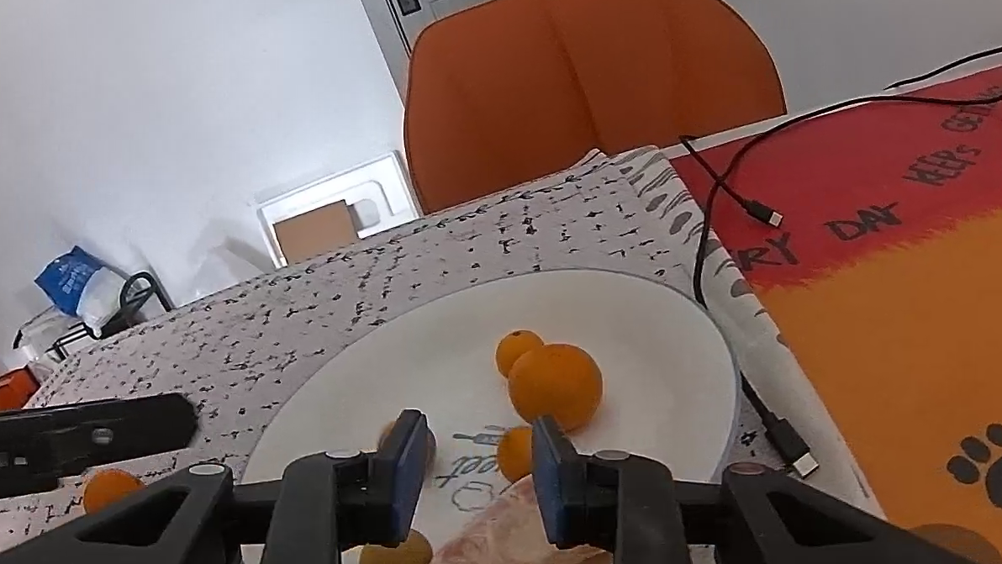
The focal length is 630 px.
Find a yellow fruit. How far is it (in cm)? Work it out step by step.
Pixel: (553, 380)
Opposite edges: (510, 373), (601, 397)
Span in pixels = sqrt((601 - 510)^2 + (397 - 373)^2) = 94 px
Real span: about 3.9 cm
Distance = focal length * real span / span in pixels = 630 * 3.9 / 94 = 26.1 cm
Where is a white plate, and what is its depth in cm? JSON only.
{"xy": [670, 372], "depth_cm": 24.2}
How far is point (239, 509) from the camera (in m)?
0.09
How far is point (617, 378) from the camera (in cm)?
26.4
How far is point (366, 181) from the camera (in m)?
1.79
